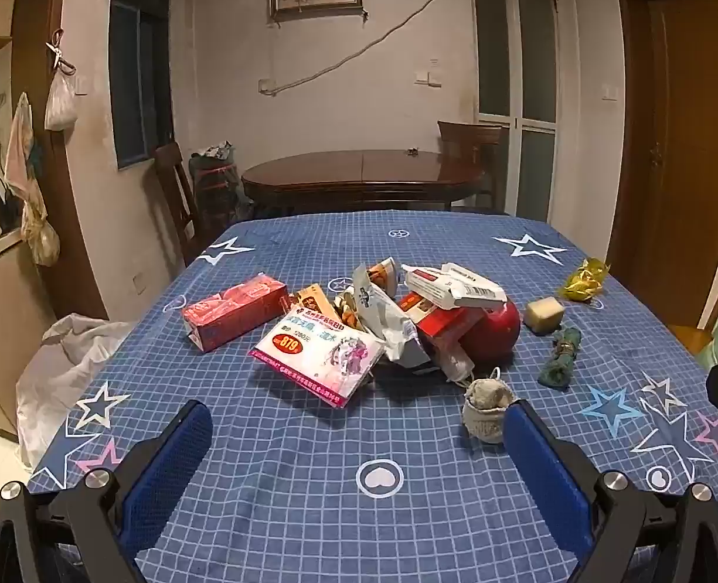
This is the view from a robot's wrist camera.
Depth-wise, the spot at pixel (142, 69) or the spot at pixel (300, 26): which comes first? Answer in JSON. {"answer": "spot at pixel (142, 69)"}
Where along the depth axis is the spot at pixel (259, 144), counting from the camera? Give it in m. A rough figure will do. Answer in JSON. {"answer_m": 2.2}
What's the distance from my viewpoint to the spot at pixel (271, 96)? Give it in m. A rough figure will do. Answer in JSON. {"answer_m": 2.0}
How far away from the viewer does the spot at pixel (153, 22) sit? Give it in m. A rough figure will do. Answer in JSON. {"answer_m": 1.5}
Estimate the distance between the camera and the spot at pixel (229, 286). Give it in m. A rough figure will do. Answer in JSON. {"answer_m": 0.5}
